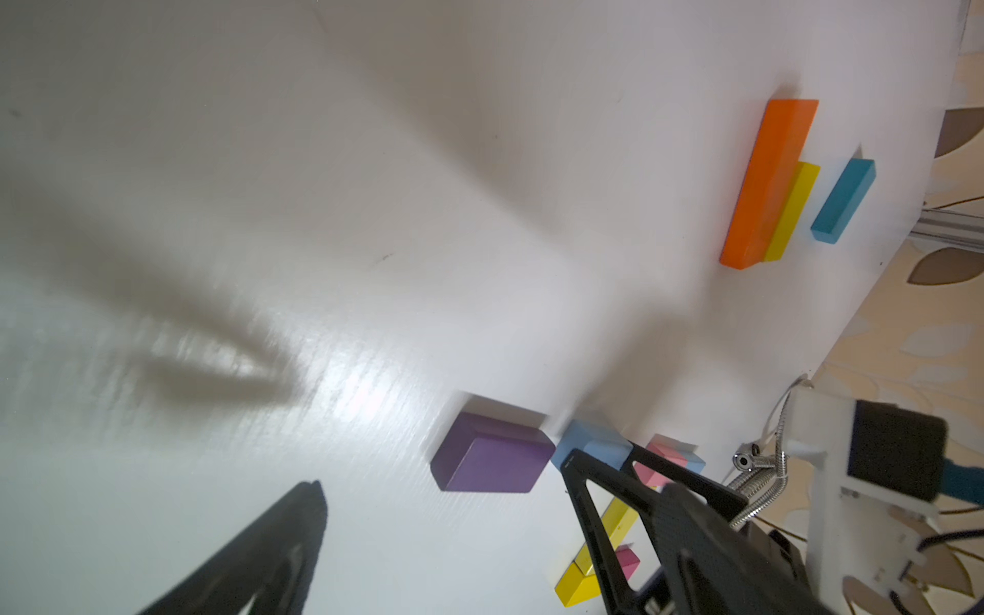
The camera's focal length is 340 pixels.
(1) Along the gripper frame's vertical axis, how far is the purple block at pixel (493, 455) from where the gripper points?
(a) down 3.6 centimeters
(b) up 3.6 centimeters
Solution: a
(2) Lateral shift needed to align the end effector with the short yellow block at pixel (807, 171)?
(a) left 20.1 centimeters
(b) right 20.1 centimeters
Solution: b
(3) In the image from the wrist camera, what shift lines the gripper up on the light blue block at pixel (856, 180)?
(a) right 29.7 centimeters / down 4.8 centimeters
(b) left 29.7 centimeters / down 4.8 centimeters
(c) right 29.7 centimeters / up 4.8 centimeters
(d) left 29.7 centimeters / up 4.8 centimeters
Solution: c
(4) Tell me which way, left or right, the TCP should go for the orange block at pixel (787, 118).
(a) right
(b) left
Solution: a
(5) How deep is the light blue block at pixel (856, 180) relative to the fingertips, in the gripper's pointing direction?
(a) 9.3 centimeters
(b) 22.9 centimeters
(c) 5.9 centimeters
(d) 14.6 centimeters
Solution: b
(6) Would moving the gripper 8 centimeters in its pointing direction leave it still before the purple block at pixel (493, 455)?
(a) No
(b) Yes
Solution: a
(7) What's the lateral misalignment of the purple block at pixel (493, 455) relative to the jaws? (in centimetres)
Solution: Right 0.1 centimeters.
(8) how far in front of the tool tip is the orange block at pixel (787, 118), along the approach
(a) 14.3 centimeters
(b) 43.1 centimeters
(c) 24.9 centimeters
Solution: a
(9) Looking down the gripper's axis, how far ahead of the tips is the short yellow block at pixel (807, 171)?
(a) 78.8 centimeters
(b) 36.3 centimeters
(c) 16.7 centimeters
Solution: c
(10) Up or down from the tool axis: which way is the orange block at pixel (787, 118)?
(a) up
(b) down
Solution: a
